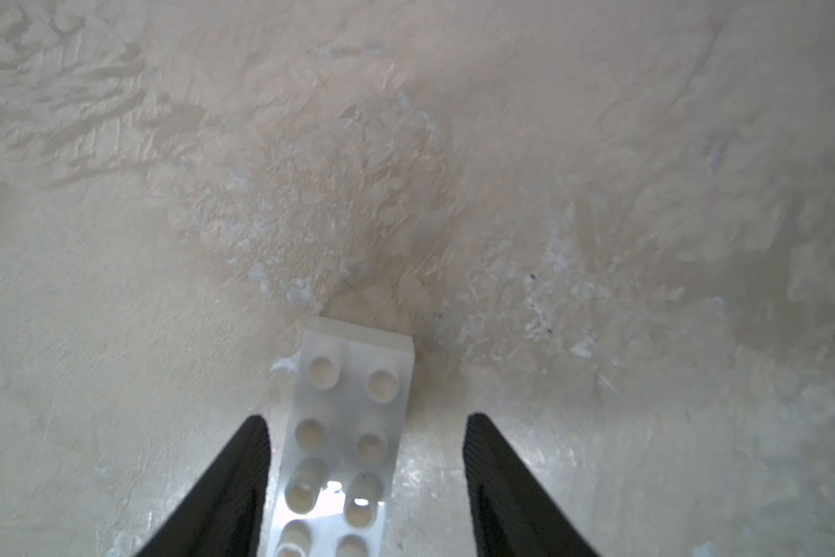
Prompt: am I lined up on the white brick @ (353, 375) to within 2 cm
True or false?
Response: True.

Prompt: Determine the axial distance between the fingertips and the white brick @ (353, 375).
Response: 0.6 in.

